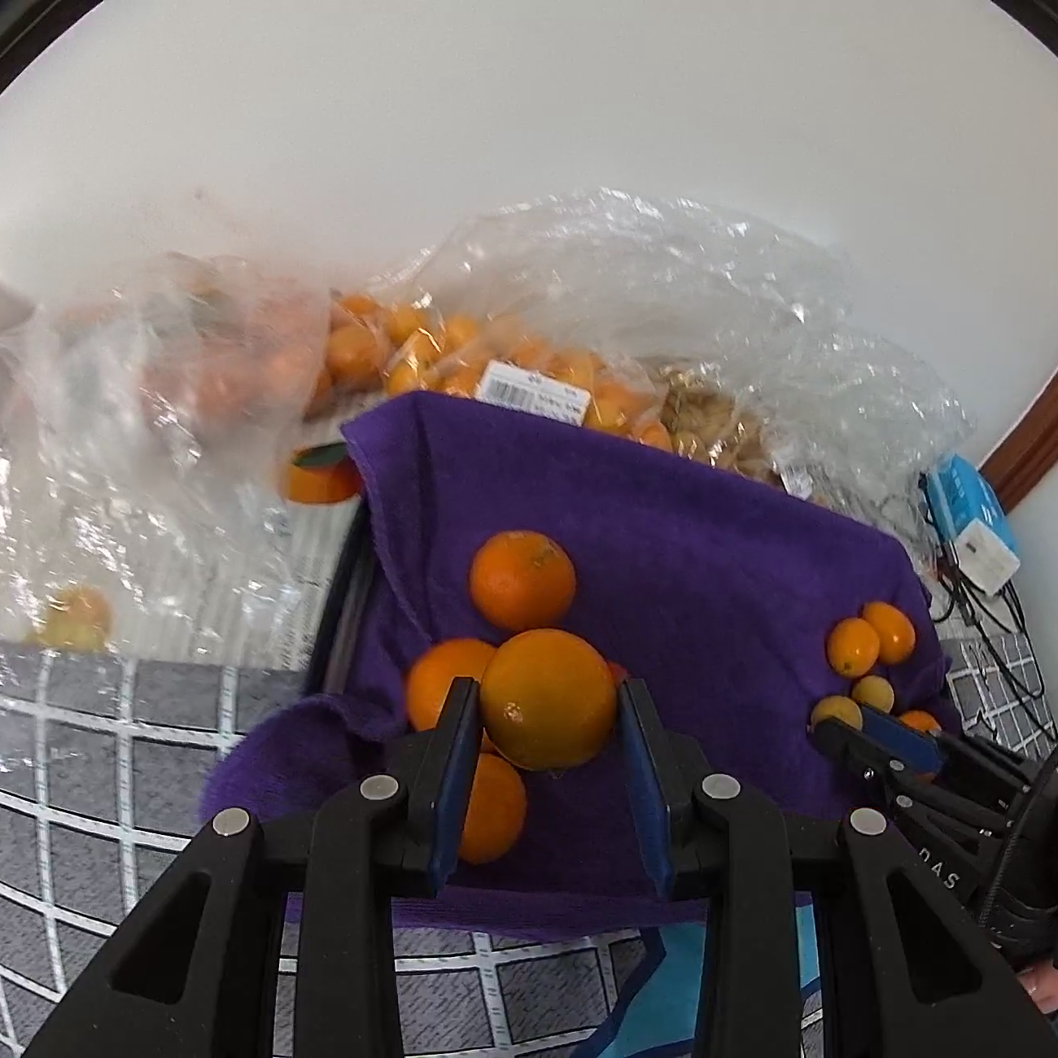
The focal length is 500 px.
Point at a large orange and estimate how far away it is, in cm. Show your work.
Position in the image: (454, 659)
Opposite edges: (407, 713), (477, 639)
Size in the image = √((477 − 407)² + (713 − 639)²) = 102 px
Real size ≈ 3.3 cm
Depth = focal length × real size / size in the image = 500 × 3.3 / 102 = 16.2 cm
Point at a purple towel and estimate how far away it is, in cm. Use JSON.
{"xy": [716, 585], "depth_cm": 24.8}
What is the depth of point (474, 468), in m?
0.230
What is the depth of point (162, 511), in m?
0.154
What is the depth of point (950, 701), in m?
0.218
